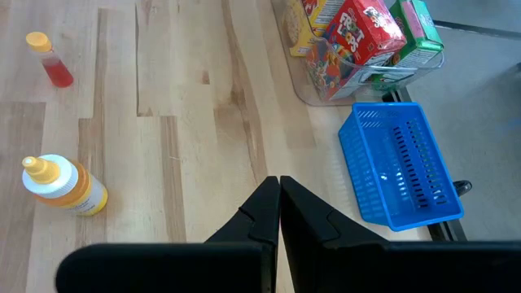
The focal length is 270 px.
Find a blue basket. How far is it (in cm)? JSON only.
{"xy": [403, 163], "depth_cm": 37.5}
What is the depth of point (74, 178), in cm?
18.6
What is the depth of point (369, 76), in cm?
32.8
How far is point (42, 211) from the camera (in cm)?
24.3
